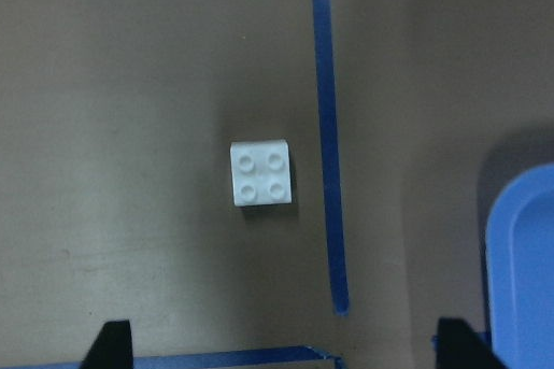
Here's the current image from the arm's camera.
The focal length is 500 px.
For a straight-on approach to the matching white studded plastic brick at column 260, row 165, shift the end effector 6 mm left and 34 mm up.
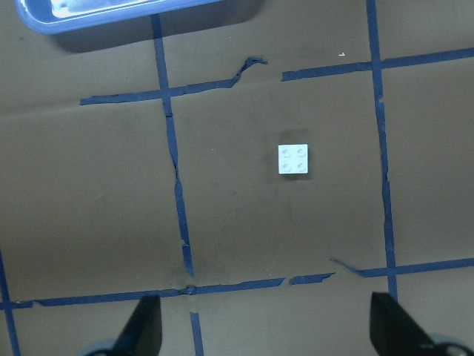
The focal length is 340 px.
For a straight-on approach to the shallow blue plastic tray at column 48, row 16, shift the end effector 224 mm left and 211 mm up.
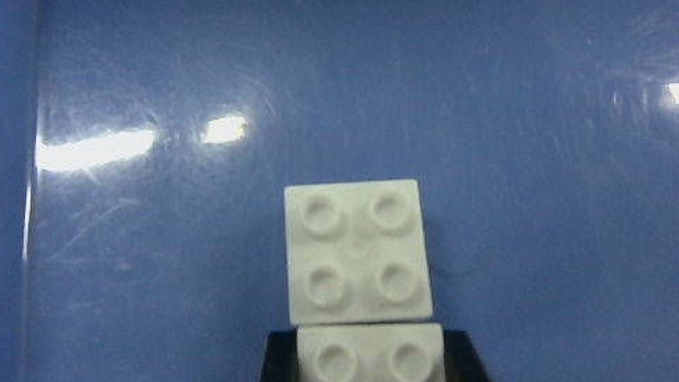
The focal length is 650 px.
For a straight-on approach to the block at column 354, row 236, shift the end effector 4 mm left and 36 mm up.
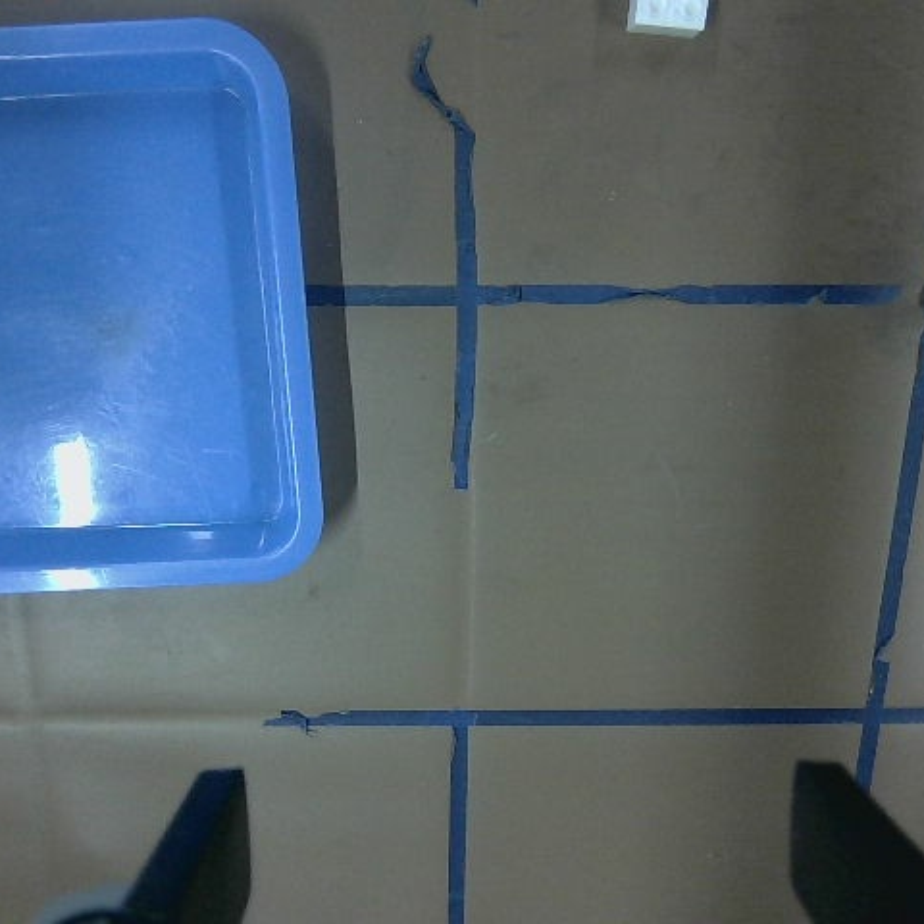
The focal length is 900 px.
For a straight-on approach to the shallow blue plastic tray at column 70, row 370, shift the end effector 207 mm left and 71 mm up.
